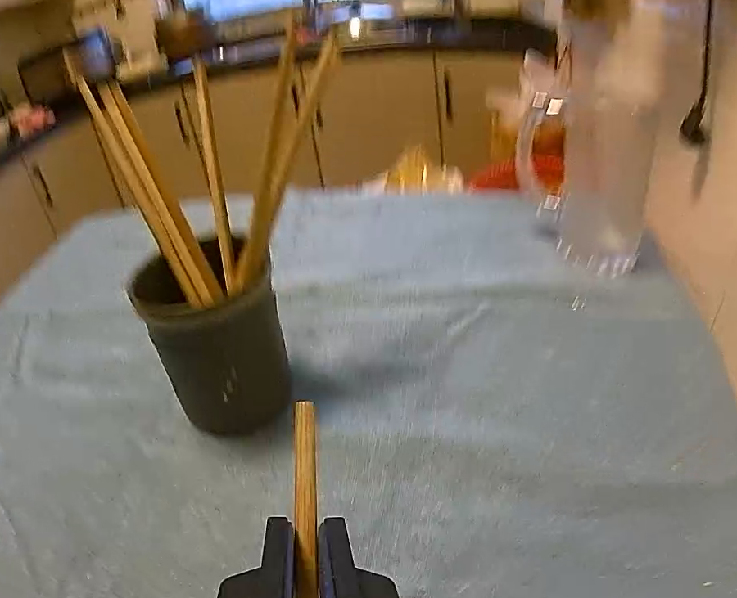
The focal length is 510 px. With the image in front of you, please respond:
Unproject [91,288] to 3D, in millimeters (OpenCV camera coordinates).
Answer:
(-278, -21, 457)

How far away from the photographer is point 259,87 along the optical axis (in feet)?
4.424

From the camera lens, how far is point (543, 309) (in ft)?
1.224

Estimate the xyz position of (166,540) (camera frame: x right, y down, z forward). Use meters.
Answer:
(-0.108, 0.128, 0.231)

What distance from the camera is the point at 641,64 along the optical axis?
66.8cm

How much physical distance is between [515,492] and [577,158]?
28.0 centimetres

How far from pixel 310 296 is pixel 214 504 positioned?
0.639ft

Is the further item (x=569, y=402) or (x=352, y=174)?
(x=352, y=174)

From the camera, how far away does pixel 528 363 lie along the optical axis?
32.6 cm

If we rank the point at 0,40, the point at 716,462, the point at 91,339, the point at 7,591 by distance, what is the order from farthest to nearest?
the point at 0,40 > the point at 91,339 > the point at 716,462 > the point at 7,591

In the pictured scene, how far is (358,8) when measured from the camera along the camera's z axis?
1413 mm

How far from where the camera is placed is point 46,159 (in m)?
1.223

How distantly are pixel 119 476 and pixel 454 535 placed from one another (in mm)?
203

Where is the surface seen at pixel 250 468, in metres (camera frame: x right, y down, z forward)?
(-0.067, 0.097, 0.270)

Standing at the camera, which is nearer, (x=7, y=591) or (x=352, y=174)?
(x=7, y=591)

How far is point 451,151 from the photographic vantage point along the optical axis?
4.616ft

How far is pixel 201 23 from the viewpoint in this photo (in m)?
1.566

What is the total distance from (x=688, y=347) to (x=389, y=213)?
31.1 cm

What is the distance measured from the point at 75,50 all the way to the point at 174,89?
398mm

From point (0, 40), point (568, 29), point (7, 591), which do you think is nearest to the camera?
point (7, 591)

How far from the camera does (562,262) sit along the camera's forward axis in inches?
16.83

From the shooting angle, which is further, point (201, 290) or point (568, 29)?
point (568, 29)

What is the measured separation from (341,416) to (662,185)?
64.7cm
